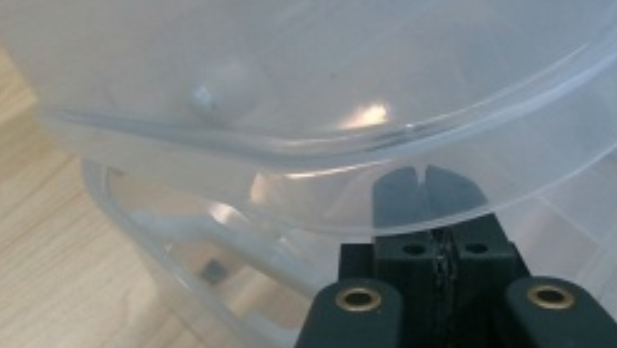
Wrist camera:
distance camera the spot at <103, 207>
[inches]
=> 11.9 in or so.
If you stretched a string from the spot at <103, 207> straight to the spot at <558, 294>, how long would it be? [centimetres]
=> About 27.0 cm.
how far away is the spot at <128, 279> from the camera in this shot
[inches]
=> The camera is 11.2 in from the spot at <128, 279>.
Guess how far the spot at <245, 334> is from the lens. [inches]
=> It's about 10.5 in away.
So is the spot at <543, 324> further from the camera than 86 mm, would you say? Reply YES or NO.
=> NO
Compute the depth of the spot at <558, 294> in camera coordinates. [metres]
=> I'd estimate 0.073 m.
